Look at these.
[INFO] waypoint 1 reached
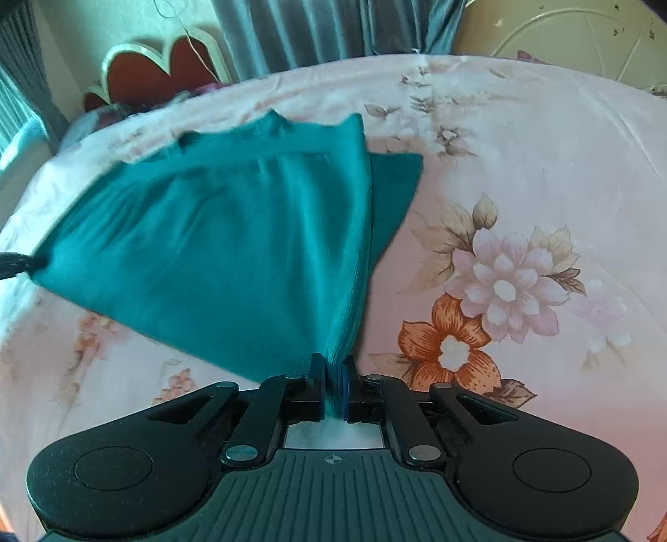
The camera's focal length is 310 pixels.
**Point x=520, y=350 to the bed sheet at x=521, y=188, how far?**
14.2 cm.

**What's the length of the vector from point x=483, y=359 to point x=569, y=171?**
20.6 cm.

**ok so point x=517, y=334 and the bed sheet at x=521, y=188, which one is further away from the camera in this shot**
The bed sheet at x=521, y=188.

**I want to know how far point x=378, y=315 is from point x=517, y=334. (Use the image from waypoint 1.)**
8.1 cm.

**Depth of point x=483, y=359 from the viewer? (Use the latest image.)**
14.6 cm.

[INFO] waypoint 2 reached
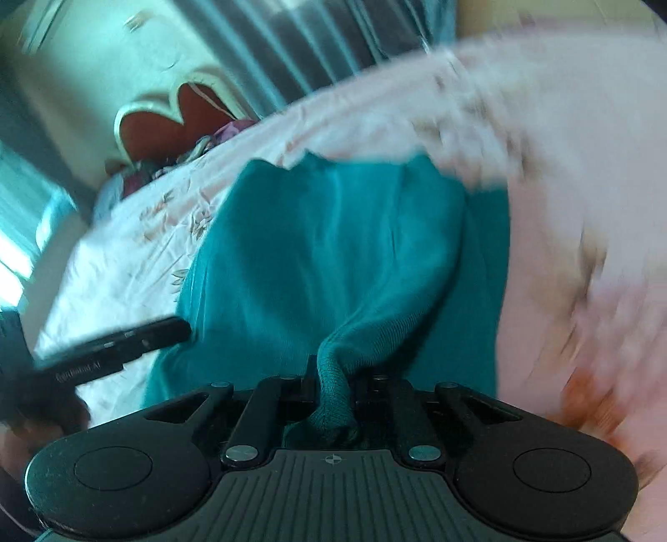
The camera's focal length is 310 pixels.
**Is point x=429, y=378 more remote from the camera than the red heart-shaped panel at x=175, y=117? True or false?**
False.

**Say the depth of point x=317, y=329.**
19.2 cm.

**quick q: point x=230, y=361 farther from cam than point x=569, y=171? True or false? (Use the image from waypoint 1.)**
False.

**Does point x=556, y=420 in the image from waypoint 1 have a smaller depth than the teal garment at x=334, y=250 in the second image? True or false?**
True.

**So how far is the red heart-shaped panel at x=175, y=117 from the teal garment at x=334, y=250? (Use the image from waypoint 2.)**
194.2 cm.

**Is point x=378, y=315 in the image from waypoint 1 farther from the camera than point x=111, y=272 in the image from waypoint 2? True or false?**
False.

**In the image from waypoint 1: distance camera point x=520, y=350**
14.2 cm.

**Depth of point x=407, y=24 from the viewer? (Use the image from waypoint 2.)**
99.0 cm.

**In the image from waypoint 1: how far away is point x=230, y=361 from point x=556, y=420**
18.1 cm.

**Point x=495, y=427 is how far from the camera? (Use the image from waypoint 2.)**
6.2 cm.

